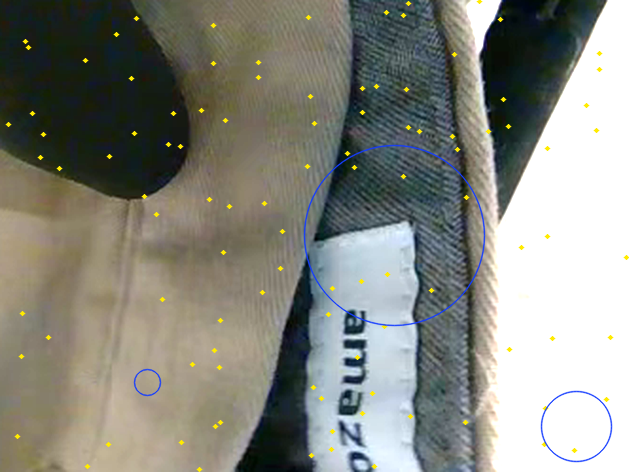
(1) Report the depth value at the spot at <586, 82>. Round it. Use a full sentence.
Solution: The spot at <586, 82> lies at roughly 76 centimetres from the camera.
